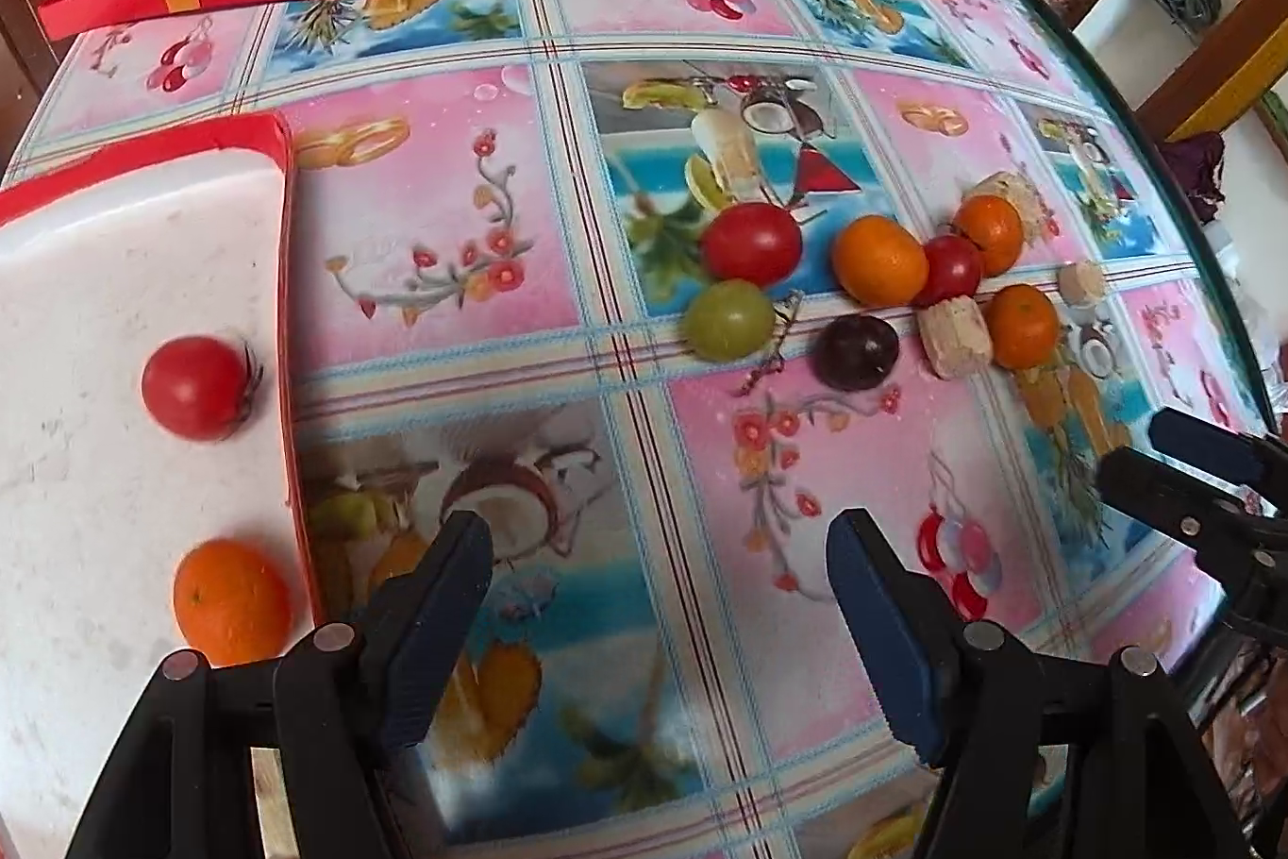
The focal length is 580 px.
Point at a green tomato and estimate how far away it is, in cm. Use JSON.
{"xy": [730, 320], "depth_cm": 17.2}
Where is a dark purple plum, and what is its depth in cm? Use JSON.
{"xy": [858, 353], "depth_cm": 17.8}
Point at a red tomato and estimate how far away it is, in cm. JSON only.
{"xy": [750, 243], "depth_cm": 17.9}
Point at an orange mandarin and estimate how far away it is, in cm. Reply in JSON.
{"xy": [878, 261], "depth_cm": 18.8}
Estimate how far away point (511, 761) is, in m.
0.130
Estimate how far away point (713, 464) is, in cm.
17.5
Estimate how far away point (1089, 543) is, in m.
0.192
